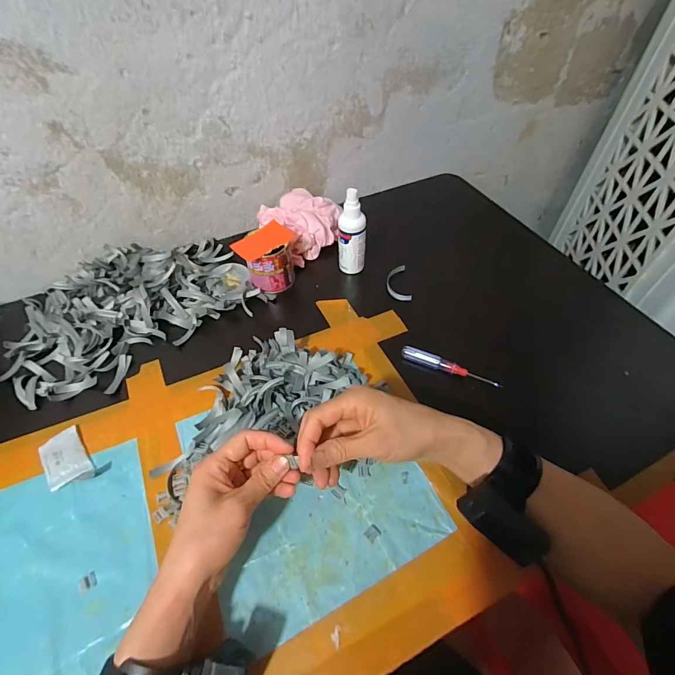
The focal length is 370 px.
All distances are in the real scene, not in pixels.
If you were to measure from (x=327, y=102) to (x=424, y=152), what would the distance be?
22.8 cm

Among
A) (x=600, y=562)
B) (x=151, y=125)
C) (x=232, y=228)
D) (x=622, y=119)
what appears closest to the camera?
(x=600, y=562)

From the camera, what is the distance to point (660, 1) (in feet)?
2.171

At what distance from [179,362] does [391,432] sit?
1.007 feet

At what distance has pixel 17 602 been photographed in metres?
0.317

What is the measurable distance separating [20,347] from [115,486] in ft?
0.840

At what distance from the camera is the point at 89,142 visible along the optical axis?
18.10 inches

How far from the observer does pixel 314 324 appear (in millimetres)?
608

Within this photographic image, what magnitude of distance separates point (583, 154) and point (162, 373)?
1.043 meters

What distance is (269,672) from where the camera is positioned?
0.289m

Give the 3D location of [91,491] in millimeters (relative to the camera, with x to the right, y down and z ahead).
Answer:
(-252, 158, 375)

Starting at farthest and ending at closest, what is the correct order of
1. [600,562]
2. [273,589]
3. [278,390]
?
[278,390] → [273,589] → [600,562]

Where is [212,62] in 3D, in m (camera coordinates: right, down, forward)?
(-0.156, -0.344, 0.459)

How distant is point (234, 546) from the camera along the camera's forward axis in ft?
0.911

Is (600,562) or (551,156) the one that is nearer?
(600,562)

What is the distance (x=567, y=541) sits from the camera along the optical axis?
290mm

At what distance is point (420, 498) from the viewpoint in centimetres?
36.9

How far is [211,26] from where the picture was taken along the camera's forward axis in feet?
1.423

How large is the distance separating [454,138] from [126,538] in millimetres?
790

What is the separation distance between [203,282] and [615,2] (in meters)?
0.870

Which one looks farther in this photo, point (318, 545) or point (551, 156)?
point (551, 156)

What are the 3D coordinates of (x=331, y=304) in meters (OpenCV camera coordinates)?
(-0.009, -0.047, 0.525)

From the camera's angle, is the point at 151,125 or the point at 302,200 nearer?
the point at 151,125
